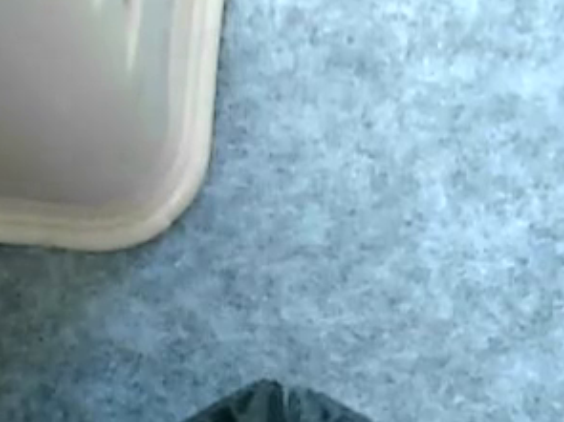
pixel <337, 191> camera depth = 153 mm
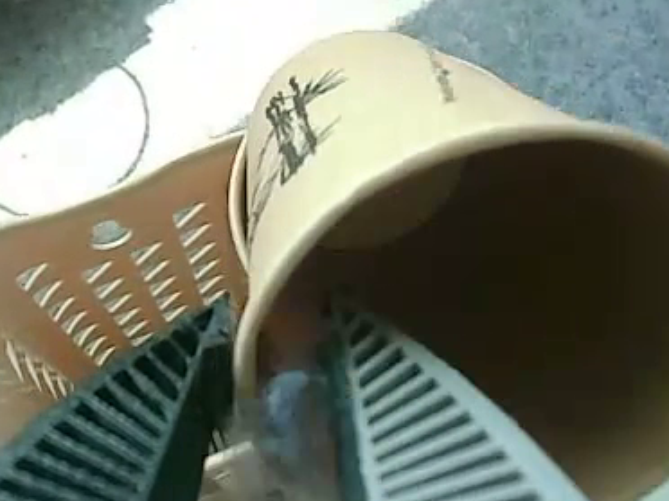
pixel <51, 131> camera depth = 388 mm
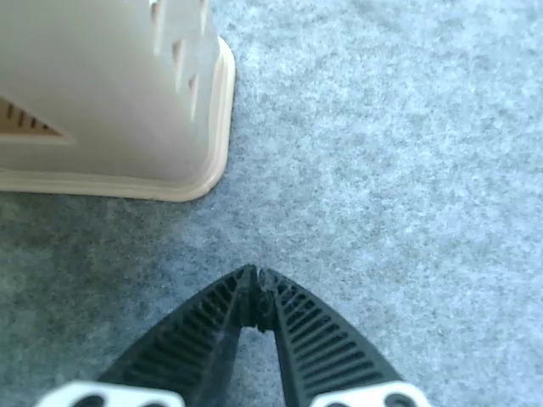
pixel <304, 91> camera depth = 159 mm
